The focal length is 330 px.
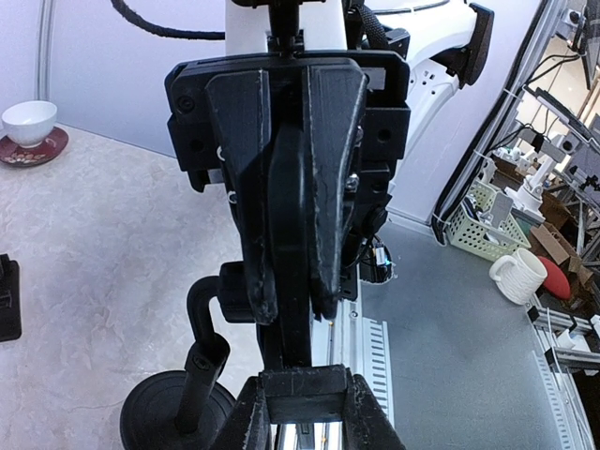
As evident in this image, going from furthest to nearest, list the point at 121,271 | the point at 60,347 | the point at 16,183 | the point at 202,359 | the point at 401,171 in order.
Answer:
the point at 401,171
the point at 16,183
the point at 121,271
the point at 60,347
the point at 202,359

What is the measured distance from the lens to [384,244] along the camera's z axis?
2.007 ft

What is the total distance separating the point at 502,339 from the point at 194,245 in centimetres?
54.8

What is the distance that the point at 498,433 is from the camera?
0.34 m

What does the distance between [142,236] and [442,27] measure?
464 mm

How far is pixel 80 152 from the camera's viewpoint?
53.3cm

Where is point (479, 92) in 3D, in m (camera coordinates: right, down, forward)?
(0.357, -0.267, 0.561)

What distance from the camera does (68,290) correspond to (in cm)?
32.6

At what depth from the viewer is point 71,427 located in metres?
0.22

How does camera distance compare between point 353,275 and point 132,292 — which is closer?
point 132,292

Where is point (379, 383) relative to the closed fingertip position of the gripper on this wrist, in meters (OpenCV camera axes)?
(0.095, 0.145, 0.276)

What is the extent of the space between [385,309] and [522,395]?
0.945 ft

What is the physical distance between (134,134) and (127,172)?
7.89 inches

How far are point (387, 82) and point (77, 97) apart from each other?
808 mm

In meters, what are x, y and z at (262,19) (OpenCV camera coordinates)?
(-0.016, -0.083, 0.115)

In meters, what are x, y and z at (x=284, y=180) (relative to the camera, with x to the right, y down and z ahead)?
(-0.004, -0.010, 0.070)

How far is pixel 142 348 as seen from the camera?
312 millimetres

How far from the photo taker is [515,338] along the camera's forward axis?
0.51 m

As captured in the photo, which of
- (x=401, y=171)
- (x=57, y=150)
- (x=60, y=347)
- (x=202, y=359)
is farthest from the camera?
(x=401, y=171)

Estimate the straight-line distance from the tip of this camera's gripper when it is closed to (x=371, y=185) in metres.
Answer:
0.09

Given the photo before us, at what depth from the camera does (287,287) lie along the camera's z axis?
74mm

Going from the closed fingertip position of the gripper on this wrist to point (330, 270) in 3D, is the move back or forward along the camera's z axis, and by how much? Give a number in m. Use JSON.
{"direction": "back", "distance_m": 0.020}

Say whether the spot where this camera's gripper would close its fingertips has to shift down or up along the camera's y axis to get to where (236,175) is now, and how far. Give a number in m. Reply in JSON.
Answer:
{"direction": "up", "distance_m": 0.064}

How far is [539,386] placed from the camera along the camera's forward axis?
0.43 metres

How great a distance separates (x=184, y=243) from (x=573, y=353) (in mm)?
771

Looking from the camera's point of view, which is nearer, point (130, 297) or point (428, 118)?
point (130, 297)

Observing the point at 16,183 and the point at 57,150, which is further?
the point at 57,150
